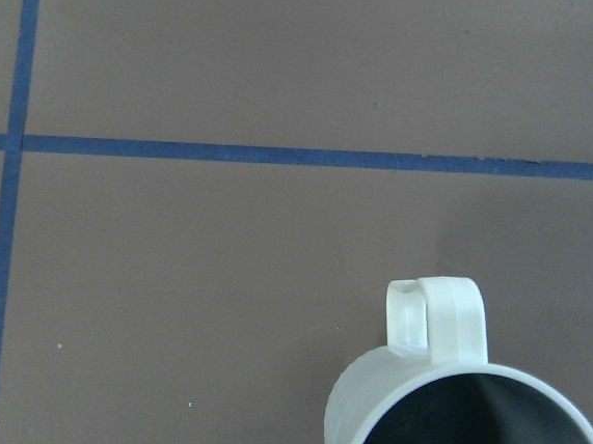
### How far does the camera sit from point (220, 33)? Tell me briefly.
It's 287 millimetres away.

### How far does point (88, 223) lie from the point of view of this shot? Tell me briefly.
Maybe 274 millimetres.

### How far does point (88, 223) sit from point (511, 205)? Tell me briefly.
It's about 242 millimetres.

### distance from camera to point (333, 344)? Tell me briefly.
I'd say 269 millimetres.

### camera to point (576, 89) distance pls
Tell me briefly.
Looks like 285 millimetres.

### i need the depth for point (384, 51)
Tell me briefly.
Around 287 millimetres.

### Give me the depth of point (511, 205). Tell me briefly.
Around 278 millimetres.

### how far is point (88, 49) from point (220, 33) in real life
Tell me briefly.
It's about 77 millimetres.

